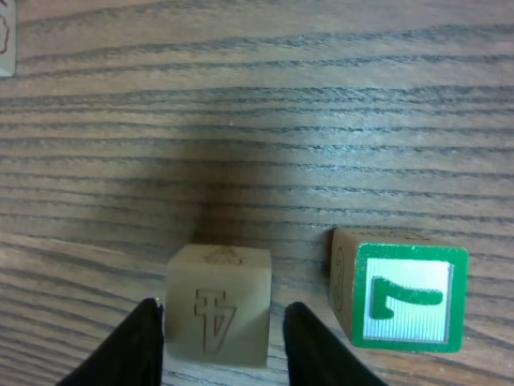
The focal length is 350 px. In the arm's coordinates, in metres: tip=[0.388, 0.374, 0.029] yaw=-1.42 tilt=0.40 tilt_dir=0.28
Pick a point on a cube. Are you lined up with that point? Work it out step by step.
Cube: at (220, 273)
Where the gripper would land: (231, 319)
Error right in the image: about -0.003 m
Error up in the image: about 0.015 m
Image right, in the arm's axes = (cos(yaw), sin(yaw)) = (cos(-1.42), sin(-1.42)) = (0.150, -0.989)
Image up, in the arm's axes = (-sin(yaw), cos(yaw)) = (0.989, 0.150)
Move = error right * image right + error up * image up = -0.003 * (0.150, -0.989) + 0.015 * (0.989, 0.150) = (0.014, 0.005) m
Goal = tip + move = (0.388, 0.374) + (0.014, 0.005) = (0.402, 0.379) m
Length of the move = sqrt(0.014^2 + 0.005^2) = 0.015 m
Lined up (within 0.02 m)? 0.015 < 0.02, so yes
